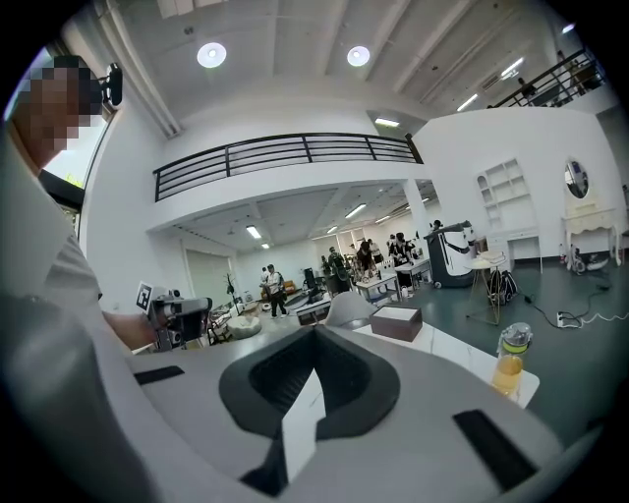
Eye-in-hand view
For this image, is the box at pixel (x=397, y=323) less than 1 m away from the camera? Yep
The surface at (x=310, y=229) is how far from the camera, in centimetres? 603.3 cm
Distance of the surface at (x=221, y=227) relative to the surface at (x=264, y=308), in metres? 3.312 m
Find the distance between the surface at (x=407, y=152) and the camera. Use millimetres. 3186 mm
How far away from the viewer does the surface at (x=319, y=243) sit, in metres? 6.228 m
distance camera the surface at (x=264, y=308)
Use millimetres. 5200 mm
